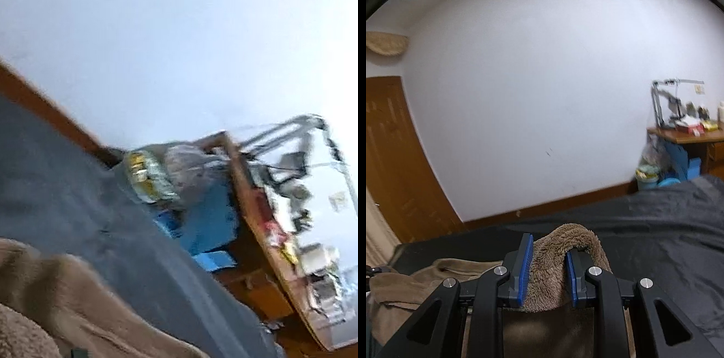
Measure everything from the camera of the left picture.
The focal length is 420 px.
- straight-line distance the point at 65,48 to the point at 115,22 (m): 0.21
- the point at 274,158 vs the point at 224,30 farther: point at 274,158
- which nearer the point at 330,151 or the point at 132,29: point at 132,29
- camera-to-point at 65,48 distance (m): 1.47
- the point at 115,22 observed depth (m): 1.43
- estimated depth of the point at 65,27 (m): 1.40
